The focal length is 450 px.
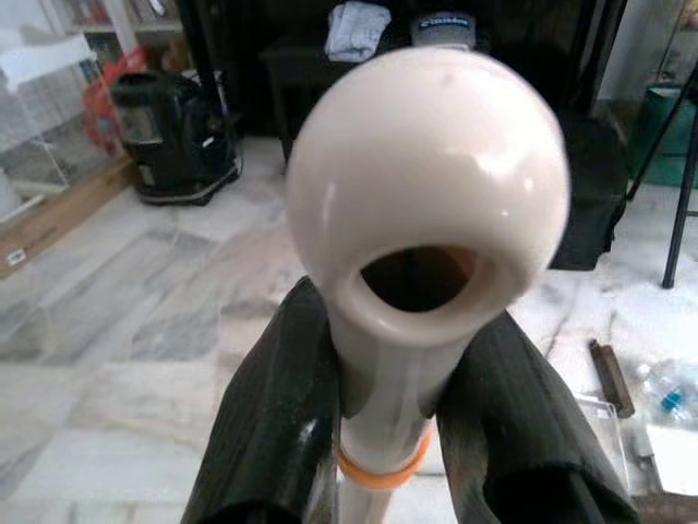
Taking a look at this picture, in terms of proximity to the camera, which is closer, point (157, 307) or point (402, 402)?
point (402, 402)

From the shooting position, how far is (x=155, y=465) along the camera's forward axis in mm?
804

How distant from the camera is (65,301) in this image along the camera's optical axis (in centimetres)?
114.0

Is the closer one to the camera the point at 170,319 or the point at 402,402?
the point at 402,402

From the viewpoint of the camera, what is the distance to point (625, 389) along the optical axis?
0.84 metres

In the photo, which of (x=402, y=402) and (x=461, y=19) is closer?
(x=402, y=402)

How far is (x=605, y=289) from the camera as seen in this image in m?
1.08

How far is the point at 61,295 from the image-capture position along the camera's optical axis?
1.16 meters

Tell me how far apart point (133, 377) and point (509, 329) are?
1030mm

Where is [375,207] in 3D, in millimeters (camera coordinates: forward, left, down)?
(57, -3, -7)

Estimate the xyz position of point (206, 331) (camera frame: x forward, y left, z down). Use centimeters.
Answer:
(103.6, 35.2, 16.6)

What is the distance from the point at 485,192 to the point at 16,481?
3.496 feet

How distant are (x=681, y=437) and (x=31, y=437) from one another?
1.20 meters

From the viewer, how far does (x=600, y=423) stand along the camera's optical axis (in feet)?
2.68

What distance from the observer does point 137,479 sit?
0.79 metres

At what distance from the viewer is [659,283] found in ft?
3.57

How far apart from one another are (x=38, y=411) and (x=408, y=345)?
1103 mm

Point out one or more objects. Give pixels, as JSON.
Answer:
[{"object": "cream broom handle", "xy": [421, 228]}]
